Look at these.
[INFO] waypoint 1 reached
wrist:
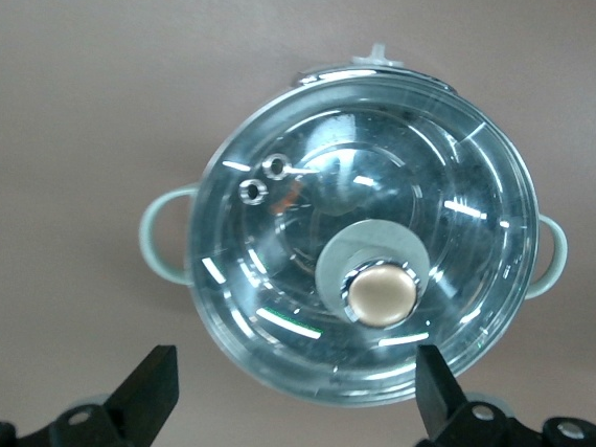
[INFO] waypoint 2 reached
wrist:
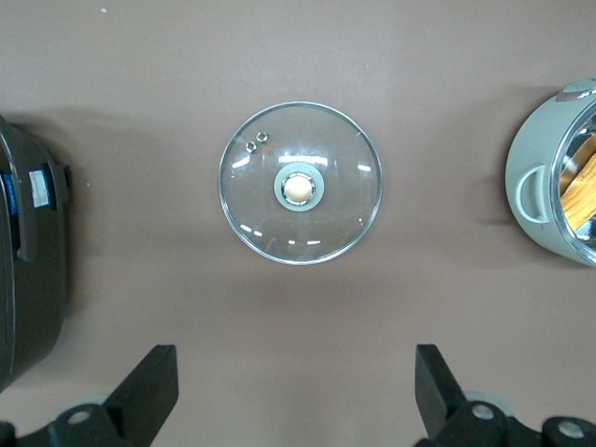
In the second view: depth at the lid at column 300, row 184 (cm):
56.0
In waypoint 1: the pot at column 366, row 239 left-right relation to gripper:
right
